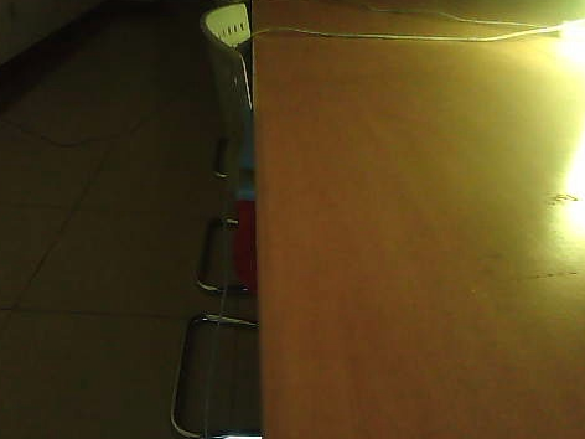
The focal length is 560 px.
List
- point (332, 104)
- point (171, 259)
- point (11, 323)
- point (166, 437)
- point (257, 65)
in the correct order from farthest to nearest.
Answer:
point (171, 259) → point (11, 323) → point (166, 437) → point (257, 65) → point (332, 104)

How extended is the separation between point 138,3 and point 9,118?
11.068 ft

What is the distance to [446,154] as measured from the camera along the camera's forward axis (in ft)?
2.24

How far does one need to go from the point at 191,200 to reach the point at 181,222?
0.644 ft

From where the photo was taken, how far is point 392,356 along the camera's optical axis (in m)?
0.34

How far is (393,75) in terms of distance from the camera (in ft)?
3.38

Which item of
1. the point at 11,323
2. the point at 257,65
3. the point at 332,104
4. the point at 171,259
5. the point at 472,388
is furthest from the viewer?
the point at 171,259

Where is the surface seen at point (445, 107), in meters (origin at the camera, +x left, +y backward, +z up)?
(-0.229, -0.868, 0.167)

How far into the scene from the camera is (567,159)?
2.302 feet

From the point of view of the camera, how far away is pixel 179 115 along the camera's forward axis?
331.9 centimetres

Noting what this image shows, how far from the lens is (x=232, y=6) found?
3.772 ft

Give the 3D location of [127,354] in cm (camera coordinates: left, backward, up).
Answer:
(45.8, -152.6, -37.3)

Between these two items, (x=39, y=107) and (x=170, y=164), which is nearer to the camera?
(x=170, y=164)

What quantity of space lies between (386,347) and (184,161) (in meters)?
2.49

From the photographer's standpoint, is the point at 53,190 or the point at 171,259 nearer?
the point at 171,259

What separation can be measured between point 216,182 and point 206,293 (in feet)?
2.79

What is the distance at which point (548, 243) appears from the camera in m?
0.49

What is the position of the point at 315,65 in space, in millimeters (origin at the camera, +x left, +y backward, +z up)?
(-41, -1049, 281)

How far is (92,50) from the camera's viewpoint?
448.5cm

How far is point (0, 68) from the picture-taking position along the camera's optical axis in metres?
3.50

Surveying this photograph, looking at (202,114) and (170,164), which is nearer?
(170,164)

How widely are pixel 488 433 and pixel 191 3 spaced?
6.50 metres

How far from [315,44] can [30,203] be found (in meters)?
1.52
